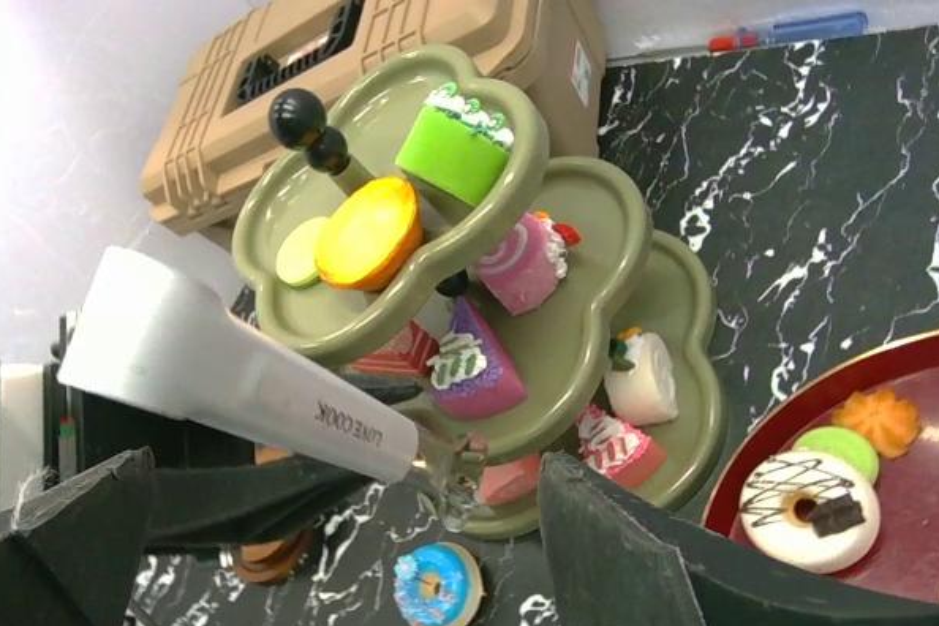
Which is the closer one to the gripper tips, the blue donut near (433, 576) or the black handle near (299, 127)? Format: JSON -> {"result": "black handle"}
